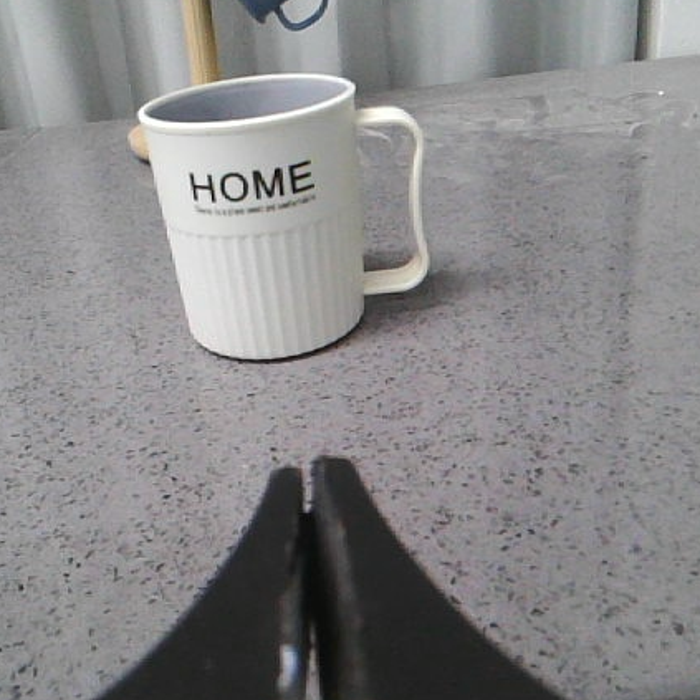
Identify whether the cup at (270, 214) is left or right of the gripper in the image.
left
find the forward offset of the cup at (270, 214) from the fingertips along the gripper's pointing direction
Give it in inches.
7.0
